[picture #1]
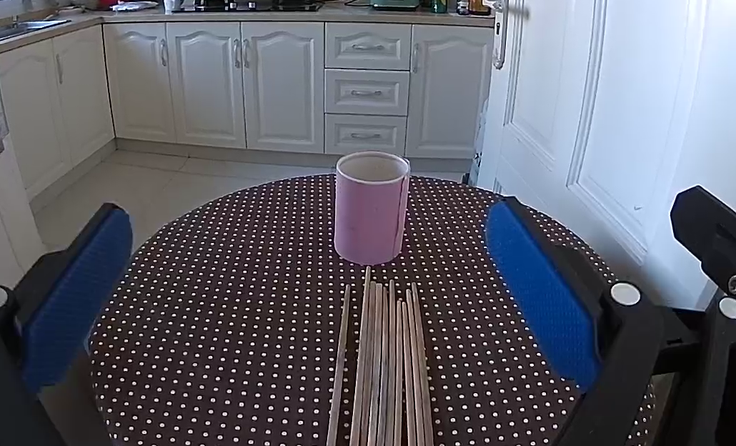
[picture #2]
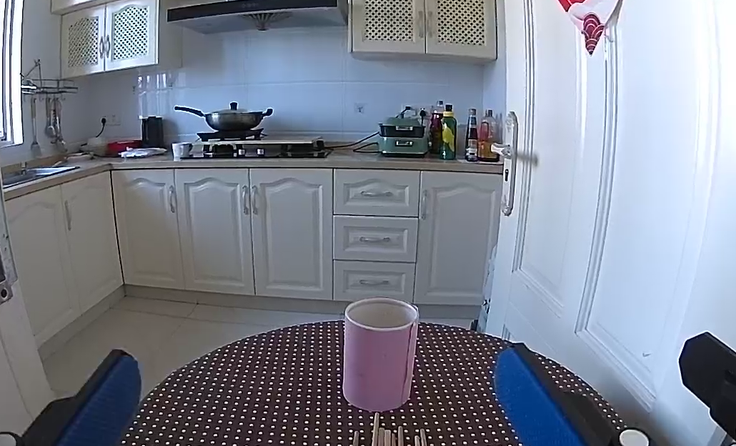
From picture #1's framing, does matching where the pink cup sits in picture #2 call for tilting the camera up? Yes
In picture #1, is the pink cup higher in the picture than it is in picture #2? Yes
